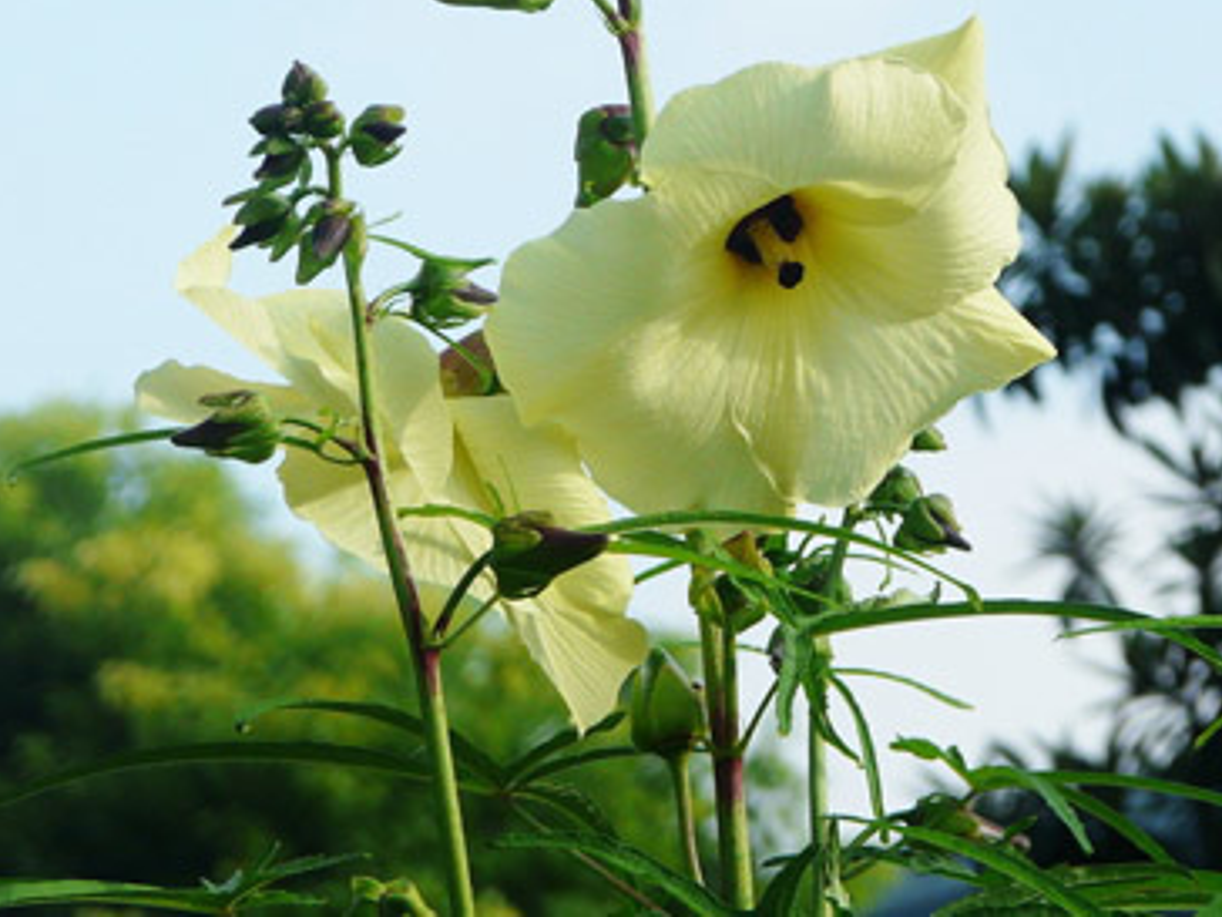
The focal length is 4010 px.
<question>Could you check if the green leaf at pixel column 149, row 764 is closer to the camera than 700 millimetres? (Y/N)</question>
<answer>N</answer>
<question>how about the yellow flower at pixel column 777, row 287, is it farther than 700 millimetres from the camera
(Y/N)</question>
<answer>Y</answer>
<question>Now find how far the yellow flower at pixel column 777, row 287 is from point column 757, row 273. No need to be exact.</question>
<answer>The direct distance between point column 757, row 273 and the yellow flower at pixel column 777, row 287 works out to 7 millimetres.</answer>
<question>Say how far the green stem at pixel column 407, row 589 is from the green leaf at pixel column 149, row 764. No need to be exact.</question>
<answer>The real-world distance between the green stem at pixel column 407, row 589 and the green leaf at pixel column 149, row 764 is approximately 114 millimetres.</answer>
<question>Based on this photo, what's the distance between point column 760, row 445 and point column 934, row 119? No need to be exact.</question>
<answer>A straight line from point column 760, row 445 to point column 934, row 119 would be 112 millimetres long.</answer>
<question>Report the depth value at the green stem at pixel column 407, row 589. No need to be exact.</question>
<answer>From where the picture was taken, the green stem at pixel column 407, row 589 is about 1070 millimetres away.</answer>
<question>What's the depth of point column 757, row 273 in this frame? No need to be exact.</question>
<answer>Along the camera's viewing axis, point column 757, row 273 is 1199 millimetres out.</answer>
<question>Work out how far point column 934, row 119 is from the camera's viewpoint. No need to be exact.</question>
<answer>Seen from the camera, point column 934, row 119 lies at a depth of 1137 millimetres.</answer>
